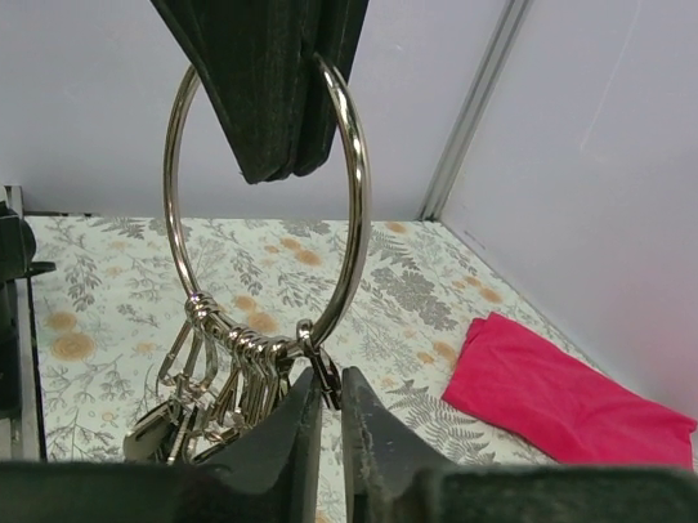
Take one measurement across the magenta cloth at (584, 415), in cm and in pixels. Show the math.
Physical span: about 29.2 cm
Opposite edges: (460, 352), (691, 469)
Span in the image = sqrt((691 - 460)^2 + (469 - 352)^2) = 259 px
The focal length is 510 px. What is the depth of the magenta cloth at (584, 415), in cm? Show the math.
Depth = focal length * physical span / span in the image = 510 * 29.2 / 259 = 57.5 cm
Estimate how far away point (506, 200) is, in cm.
89.0
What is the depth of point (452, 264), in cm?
86.8
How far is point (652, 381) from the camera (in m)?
0.70
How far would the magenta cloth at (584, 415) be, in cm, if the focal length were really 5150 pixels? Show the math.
Depth = focal length * physical span / span in the image = 5150 * 29.2 / 259 = 580.6 cm
